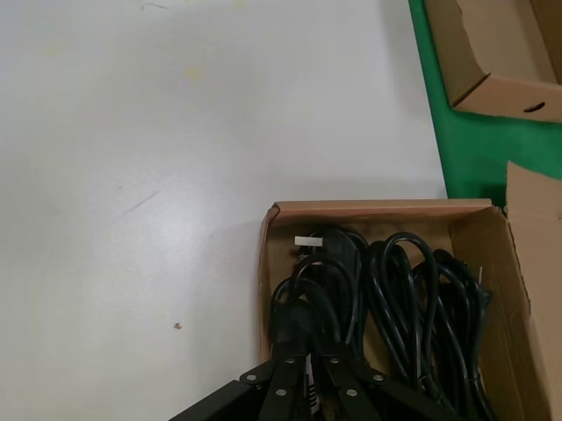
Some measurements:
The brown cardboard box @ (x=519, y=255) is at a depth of 266 mm.
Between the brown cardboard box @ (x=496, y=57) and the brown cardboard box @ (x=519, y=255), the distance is 268 mm.
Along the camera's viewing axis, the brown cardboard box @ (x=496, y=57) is 404 mm out.
